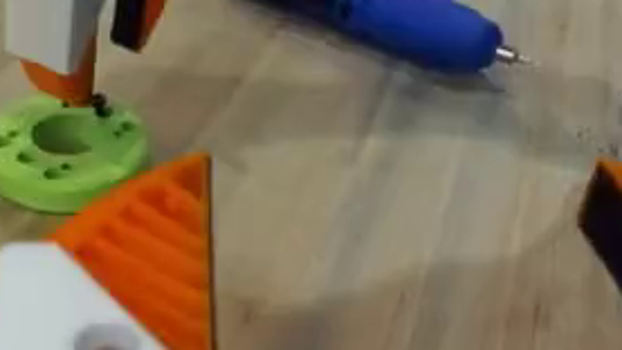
**Estimate the distance that separates the disc at [68, 153] and the spot at pixel [566, 178]. Use centimeters. Leave out the unit.**
29.1

**Please compute the straight-line distance between the spot at pixel [28, 52] and the spot at pixel [39, 216]. Use centimeters. Leave out the unit.**
8.3

**distance camera the disc at [68, 153]
Use centimeters. Leave out the unit.**
44.1

**How far is the spot at pixel [39, 216] from me, looking through this camera (centimeters)? Leave out the unit.**
39.9

